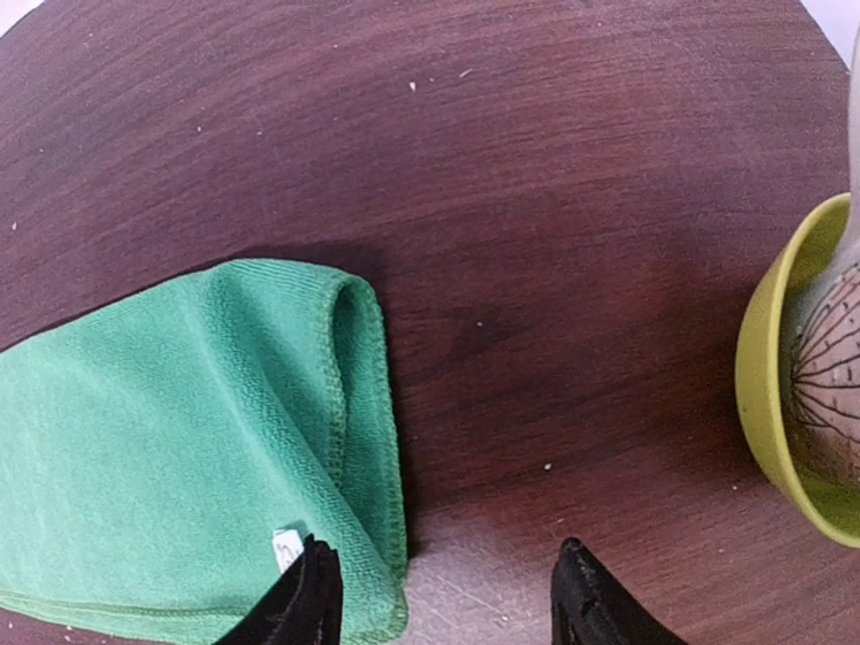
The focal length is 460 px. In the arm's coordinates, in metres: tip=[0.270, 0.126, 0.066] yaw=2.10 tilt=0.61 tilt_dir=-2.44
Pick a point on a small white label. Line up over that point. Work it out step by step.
Small white label: pixel (285, 540)
Spot straight below the gripper: (464, 508)
Gap right in the picture ≈ -0.063 m
Gap up in the picture ≈ -0.013 m
Picture right, in the arm's axes = (cos(yaw), sin(yaw)) = (cos(2.10), sin(2.10)) = (-0.505, 0.863)
Picture up, in the arm's axes = (-sin(yaw), cos(yaw)) = (-0.863, -0.505)
Move = gap right · picture right + gap up · picture up = -0.063 · (-0.505, 0.863) + (-0.013) · (-0.863, -0.505) = (0.043, -0.048) m
New position = tip + move = (0.270, 0.126) + (0.043, -0.048) = (0.313, 0.078) m
Length of the move = √(0.043² + (-0.048)²) = 0.064 m
Lined up before moving (within 0.02 m)? 0.064 ≥ 0.02, so no
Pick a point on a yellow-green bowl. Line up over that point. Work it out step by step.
Yellow-green bowl: pixel (784, 282)
Spot straight below the gripper: (464, 508)
Gap right in the picture ≈ 0.094 m
Gap up in the picture ≈ 0.063 m
Picture right, in the arm's axes = (cos(yaw), sin(yaw)) = (cos(2.10), sin(2.10)) = (-0.505, 0.863)
Picture up, in the arm's axes = (-sin(yaw), cos(yaw)) = (-0.863, -0.505)
Move = gap right · picture right + gap up · picture up = 0.094 · (-0.505, 0.863) + 0.063 · (-0.863, -0.505) = (-0.102, 0.049) m
New position = tip + move = (0.270, 0.126) + (-0.102, 0.049) = (0.168, 0.175) m
Length of the move = √((-0.102)² + 0.049²) = 0.113 m
Lined up before moving (within 0.02 m)? 0.113 ≥ 0.02, so no
